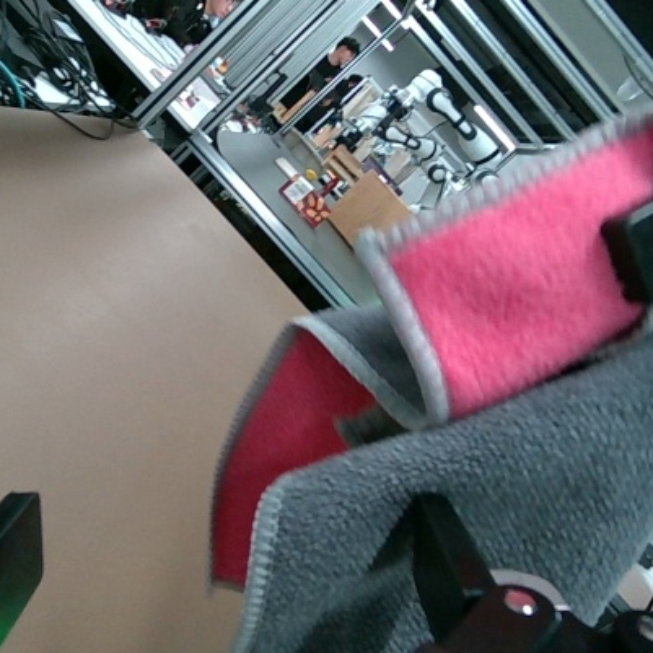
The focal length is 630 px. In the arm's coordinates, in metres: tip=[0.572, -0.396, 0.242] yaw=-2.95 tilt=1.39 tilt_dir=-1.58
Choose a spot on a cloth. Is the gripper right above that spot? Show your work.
Cloth: at (458, 393)
Where the gripper would land: (231, 507)
Error right in the picture ≈ 0.010 m
Error up in the picture ≈ -0.007 m (measured in the arm's xy plane; from this camera angle, the point appears above the landing spot)
Picture right, in the arm's axes = (cos(yaw), sin(yaw)) = (cos(-2.95), sin(-2.95)) = (-0.982, -0.190)
Picture up, in the arm's axes = (-sin(yaw), cos(yaw)) = (0.190, -0.982)
Move = error right × picture right + error up × picture up = 0.010 × (-0.982, -0.190) + (-0.007) × (0.190, -0.982) = (-0.011, 0.005) m
New position = tip + move = (0.572, -0.396) + (-0.011, 0.005) = (0.561, -0.391) m
Distance to move = √((-0.011)² + 0.005²) = 0.012 m
Lined up (within 0.02 m)? 0.012 < 0.02, so yes
